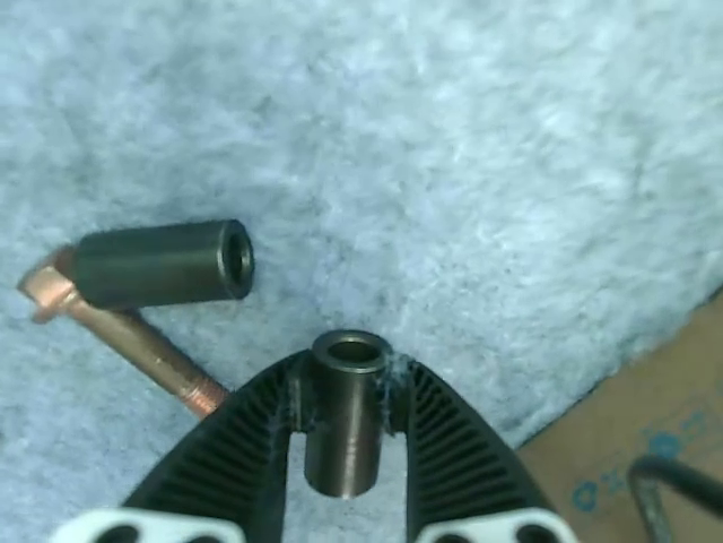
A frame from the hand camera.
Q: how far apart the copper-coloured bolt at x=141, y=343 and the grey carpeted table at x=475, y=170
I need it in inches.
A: Approximately 3.6 in.
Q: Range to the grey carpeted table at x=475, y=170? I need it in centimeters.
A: Approximately 10.6 cm.
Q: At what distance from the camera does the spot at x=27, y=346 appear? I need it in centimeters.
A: Approximately 14.2 cm.
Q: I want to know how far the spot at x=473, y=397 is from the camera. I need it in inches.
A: Approximately 5.6 in.
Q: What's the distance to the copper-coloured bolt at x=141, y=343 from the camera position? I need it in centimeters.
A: Approximately 12.7 cm.
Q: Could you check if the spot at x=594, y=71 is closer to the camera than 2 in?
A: Nope.
